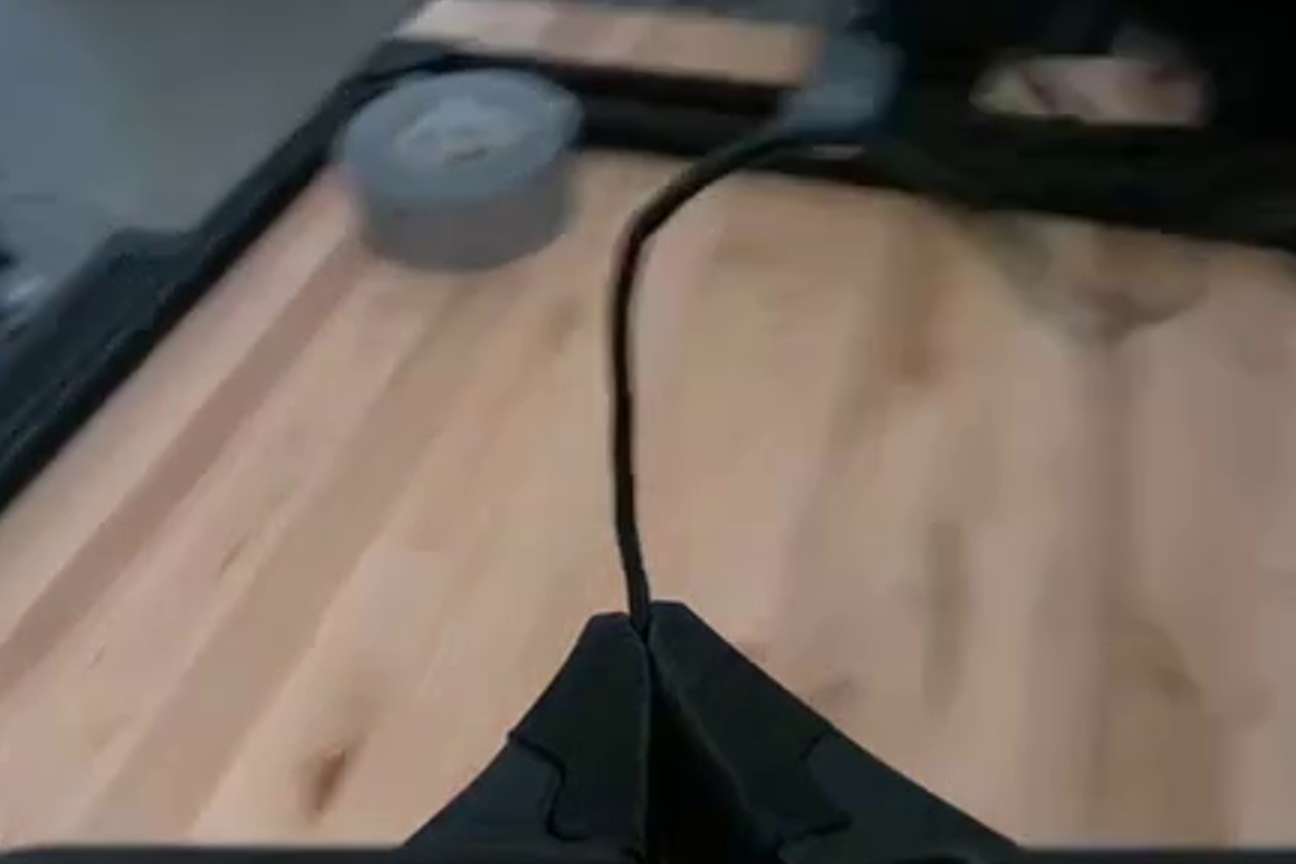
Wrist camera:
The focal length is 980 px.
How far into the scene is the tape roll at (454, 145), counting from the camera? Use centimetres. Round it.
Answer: 56 centimetres
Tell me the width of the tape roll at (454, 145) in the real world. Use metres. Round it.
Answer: 0.13 metres
